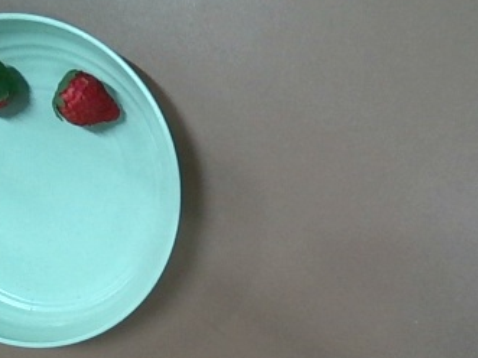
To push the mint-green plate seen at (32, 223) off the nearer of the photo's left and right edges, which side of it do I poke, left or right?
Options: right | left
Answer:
right
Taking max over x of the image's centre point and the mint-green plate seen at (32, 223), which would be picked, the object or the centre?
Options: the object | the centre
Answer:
the centre
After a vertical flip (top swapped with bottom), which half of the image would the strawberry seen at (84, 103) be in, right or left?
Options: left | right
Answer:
left
